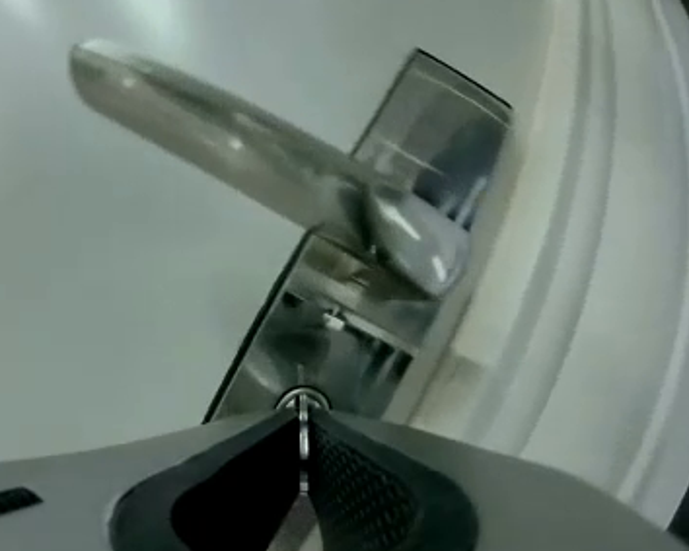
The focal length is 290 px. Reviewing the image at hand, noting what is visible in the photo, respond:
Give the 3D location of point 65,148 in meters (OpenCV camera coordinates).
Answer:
(-0.155, -0.072, 0.113)

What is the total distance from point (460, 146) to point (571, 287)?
87mm

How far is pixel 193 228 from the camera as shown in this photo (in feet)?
0.412

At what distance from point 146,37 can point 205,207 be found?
12.6 cm

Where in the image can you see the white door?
[6,316]

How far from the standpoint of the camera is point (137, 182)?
121 millimetres

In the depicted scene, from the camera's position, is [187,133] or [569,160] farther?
[569,160]

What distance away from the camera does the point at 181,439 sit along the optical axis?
0.239ft

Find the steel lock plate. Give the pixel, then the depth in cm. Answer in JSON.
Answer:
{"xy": [364, 283], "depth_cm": 12.4}

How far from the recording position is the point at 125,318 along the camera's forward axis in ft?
0.383

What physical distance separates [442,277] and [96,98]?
4.51 inches

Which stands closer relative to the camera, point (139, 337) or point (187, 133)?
point (187, 133)

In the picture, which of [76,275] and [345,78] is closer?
[76,275]

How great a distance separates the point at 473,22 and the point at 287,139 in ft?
0.682

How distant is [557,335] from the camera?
116mm

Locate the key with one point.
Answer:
[302,425]

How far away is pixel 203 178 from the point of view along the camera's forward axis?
0.420 feet

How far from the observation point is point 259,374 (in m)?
0.117

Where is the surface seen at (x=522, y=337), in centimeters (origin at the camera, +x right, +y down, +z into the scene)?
(7.5, 2.6, 11.6)

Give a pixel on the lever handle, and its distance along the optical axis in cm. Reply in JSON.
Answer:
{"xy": [230, 137], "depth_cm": 6.3}

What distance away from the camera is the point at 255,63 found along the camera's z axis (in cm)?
13.6
